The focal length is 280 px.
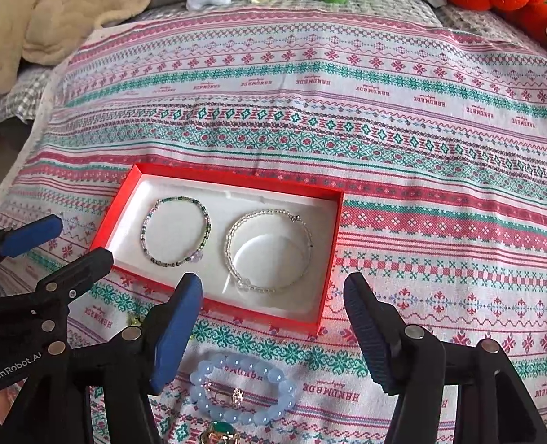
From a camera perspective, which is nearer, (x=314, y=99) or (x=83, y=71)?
(x=314, y=99)

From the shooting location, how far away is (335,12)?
13.16 inches

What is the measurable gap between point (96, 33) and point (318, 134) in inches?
23.84

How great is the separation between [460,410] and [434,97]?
12.85 inches

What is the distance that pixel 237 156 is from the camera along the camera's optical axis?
0.267 m

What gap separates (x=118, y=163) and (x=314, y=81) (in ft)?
0.830

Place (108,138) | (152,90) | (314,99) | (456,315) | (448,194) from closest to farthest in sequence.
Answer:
(456,315), (448,194), (314,99), (108,138), (152,90)

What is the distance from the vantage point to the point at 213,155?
0.895ft

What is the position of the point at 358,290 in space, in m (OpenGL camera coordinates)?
(0.032, -0.027, -0.100)

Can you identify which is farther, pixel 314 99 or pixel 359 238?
pixel 314 99

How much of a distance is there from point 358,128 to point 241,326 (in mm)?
211

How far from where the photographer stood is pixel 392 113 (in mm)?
270

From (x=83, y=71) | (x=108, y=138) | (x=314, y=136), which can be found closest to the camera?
(x=314, y=136)

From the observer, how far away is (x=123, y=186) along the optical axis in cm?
21.0

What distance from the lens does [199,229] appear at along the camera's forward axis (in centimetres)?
20.5

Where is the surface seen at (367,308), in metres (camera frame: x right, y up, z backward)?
(0.033, -0.031, -0.090)

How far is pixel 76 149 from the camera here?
0.331 m

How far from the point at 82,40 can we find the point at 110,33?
0.481 feet

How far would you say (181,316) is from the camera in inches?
3.56

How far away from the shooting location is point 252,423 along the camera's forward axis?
0.533 feet

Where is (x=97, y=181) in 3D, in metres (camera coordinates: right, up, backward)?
(-0.207, 0.045, -0.274)

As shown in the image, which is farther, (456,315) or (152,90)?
(152,90)

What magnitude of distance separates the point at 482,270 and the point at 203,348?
9.11 inches
